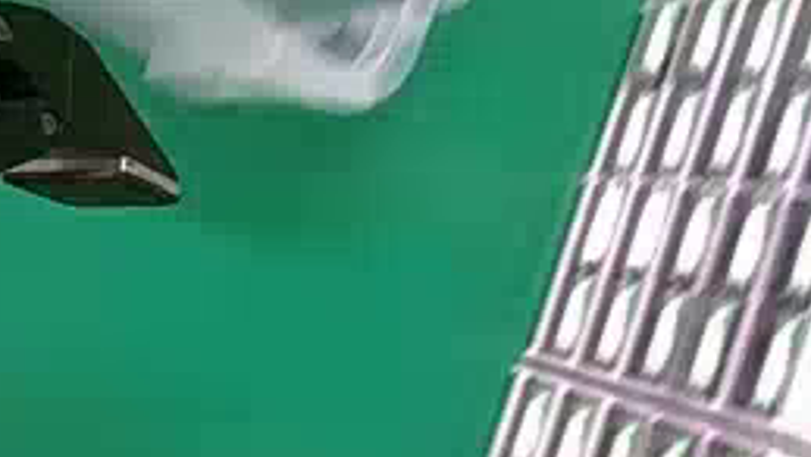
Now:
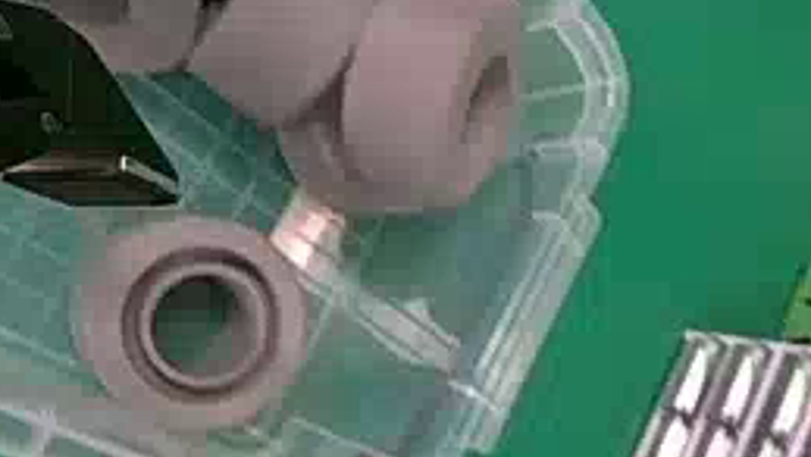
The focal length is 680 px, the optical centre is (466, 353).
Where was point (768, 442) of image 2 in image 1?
[740, 83]
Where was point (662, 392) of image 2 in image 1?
[625, 69]
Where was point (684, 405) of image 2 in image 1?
[650, 71]
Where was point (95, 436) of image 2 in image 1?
out of view
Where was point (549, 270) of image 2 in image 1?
out of view
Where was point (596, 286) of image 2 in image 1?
out of view
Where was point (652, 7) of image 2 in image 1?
out of view
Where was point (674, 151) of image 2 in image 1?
out of view
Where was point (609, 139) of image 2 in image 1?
out of view
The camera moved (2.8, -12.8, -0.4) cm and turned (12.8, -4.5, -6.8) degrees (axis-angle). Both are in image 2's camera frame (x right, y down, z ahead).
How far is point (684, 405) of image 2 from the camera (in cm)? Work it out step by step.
Match in image 1: (650, 71)
Lens distortion: small
Without the rotation = (650, 71) rotated by (-12.8, 4.5, 6.8) degrees = (718, 257)
Disparity in y = 257 - 405 = -148 px
Pixels from centre = 257 - 353 = -96 px
Depth = (focal length · move down - pixels from centre · move ahead) / disparity = (680 · (-12.8) - (-96) · (-0.4)) / (-148) = (-8704 - 38.4) / (-148) = -8742.4 / (-148) = 59.1 cm
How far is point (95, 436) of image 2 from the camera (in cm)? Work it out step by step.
Match in image 1: out of view, so can't triangulate
Depth by eye ≈ 21.4 cm
